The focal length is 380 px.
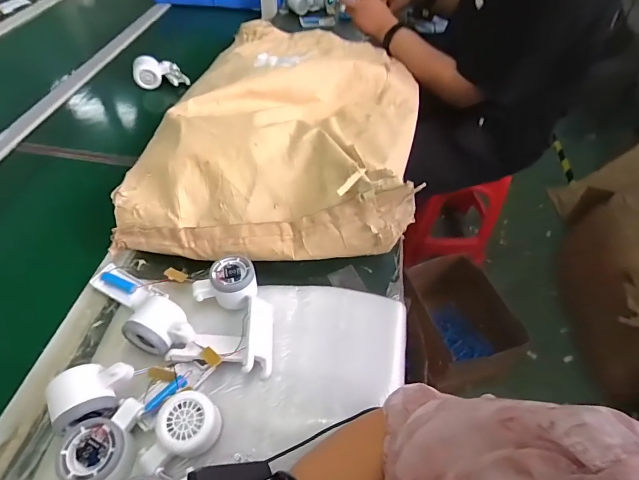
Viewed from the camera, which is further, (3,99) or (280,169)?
(3,99)

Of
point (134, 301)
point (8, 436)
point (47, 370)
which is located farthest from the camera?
point (134, 301)

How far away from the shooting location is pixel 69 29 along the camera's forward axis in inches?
48.67

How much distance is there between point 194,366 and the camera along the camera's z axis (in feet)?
1.489

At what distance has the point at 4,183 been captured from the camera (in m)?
0.674

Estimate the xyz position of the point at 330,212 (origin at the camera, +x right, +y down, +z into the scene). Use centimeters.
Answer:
(1.5, -3.8, 52.0)

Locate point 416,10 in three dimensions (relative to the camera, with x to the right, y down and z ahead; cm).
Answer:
(29.2, -68.8, 113.5)

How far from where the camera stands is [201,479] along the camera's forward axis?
32.4 centimetres

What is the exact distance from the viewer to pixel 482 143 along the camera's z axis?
3.418 ft

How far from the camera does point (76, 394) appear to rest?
39.4 cm

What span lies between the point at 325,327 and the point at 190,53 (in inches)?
45.15

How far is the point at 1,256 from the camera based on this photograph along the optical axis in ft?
2.213

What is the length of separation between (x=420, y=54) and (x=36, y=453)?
1.091 metres

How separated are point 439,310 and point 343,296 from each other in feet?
2.873

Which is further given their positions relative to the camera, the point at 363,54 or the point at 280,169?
the point at 363,54

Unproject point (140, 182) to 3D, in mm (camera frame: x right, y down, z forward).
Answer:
(-267, -86, 567)

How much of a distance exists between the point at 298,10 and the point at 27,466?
1.237m

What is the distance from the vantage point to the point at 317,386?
0.463 m

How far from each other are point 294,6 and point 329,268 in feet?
3.139

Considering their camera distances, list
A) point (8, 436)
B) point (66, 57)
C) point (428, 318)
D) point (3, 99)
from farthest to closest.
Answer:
point (66, 57), point (3, 99), point (428, 318), point (8, 436)

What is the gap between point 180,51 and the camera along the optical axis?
4.138 ft

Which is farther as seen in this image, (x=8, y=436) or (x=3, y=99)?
(x=3, y=99)

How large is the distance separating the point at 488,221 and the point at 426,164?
0.362m
